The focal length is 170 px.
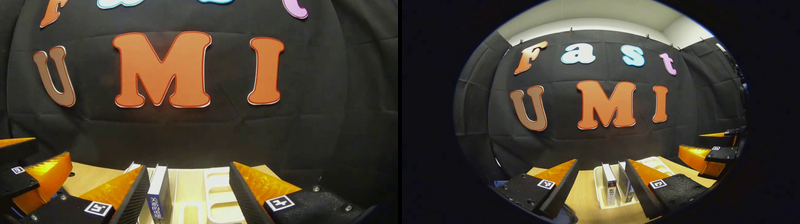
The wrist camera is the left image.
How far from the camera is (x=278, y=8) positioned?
507mm

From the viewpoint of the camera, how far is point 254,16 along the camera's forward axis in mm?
505

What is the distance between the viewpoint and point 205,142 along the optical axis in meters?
0.660

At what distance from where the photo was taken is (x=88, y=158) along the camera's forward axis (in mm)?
642

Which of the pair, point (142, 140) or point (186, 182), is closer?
point (186, 182)

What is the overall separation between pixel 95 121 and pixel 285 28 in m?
0.907

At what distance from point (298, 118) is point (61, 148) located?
116.7 centimetres

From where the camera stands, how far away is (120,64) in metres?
0.505

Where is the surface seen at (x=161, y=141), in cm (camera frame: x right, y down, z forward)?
(-14.9, 13.6, 64.3)

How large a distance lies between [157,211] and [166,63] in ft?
1.592

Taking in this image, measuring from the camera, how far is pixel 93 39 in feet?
1.525

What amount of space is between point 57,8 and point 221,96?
0.838 m

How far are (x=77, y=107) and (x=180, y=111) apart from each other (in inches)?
17.14

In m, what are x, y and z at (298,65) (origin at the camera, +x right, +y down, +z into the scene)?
(0.425, -0.204, 0.575)

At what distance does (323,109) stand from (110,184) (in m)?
0.869

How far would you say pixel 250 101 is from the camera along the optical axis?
594 mm

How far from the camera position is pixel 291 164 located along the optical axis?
72.9cm

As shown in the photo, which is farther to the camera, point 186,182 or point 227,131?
point 227,131

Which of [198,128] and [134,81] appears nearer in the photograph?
[134,81]

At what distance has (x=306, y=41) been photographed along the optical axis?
0.554 metres

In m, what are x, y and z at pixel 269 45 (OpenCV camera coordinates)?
(0.271, -0.272, 0.532)
